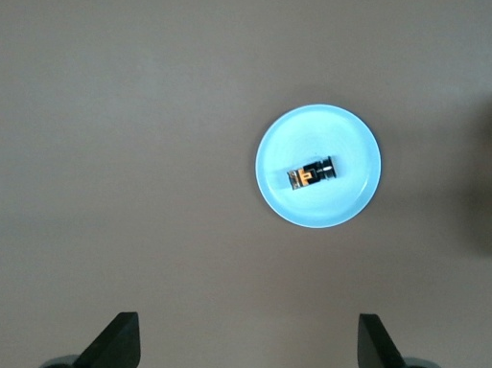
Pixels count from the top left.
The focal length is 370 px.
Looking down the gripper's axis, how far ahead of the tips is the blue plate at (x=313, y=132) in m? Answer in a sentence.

The forward distance from the fingertips along the gripper's axis to the blue plate is 0.406 m.

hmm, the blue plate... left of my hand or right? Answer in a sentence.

Compared with the jaws, the blue plate is off to the right.

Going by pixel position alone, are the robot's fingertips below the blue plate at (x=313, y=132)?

Yes.

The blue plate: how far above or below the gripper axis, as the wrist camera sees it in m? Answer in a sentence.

The gripper's vertical error to the blue plate, expressed in its own frame, is 0.119 m up.

